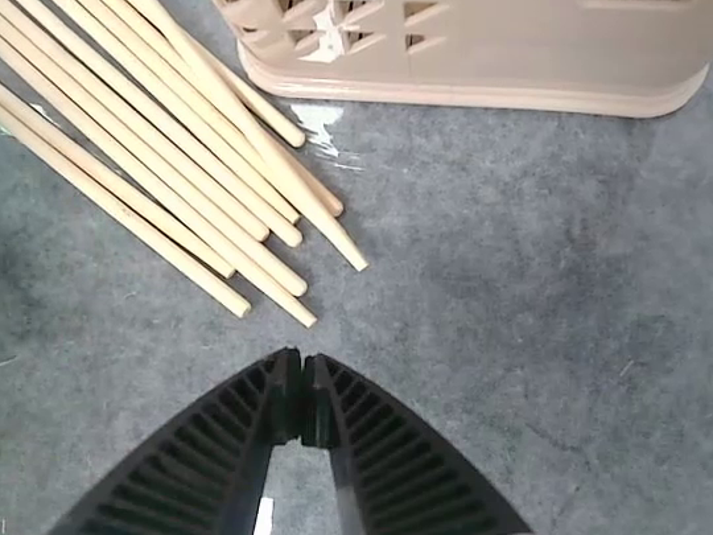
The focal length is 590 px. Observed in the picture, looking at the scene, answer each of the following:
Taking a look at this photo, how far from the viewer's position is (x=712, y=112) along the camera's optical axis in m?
0.189

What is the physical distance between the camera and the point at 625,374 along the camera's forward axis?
181mm

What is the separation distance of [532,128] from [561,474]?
10.8cm

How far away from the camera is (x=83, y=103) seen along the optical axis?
0.209m

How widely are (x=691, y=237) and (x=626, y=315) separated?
0.031 metres

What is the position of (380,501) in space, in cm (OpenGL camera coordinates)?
(0.4, -3.5, -8.8)

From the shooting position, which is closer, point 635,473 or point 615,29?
point 615,29

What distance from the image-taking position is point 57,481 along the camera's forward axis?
0.195 metres

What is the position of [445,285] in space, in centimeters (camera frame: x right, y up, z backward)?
(2.9, -0.6, -19.1)

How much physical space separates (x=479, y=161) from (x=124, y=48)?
0.130m

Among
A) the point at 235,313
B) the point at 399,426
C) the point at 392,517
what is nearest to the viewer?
the point at 392,517

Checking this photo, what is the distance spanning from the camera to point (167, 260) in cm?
20.2

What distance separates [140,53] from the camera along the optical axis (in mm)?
208

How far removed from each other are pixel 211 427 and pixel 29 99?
0.169 m

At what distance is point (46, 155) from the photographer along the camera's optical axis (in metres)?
0.210

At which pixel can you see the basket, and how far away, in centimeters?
[470, 21], 15.0 centimeters

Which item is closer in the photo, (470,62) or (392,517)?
(392,517)

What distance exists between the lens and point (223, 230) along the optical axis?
0.198m
